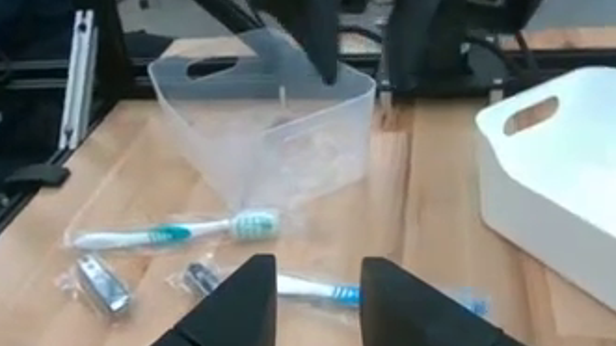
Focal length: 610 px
In camera coordinates, the spot at (x=322, y=69) has a depth of 23.5 centimetres.
A straight line from the spot at (x=466, y=60) to the spot at (x=611, y=332) would be 34.2 centimetres long.
From where the picture was taken, the spot at (x=224, y=175) is about 47.9 centimetres away.
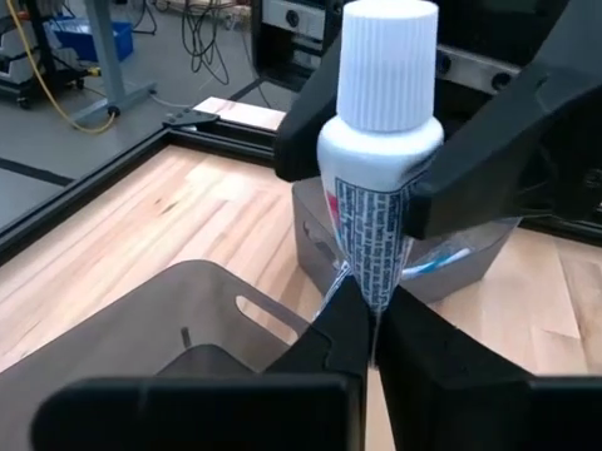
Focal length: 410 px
In camera coordinates, the spot at (x=183, y=176) has a depth of 52.7 centimetres.
A straight line from the spot at (x=339, y=211) to the spot at (x=193, y=247) would be 36.1 centimetres long.
From where the picture was taken, the spot at (x=193, y=247) is about 42.3 centimetres away.
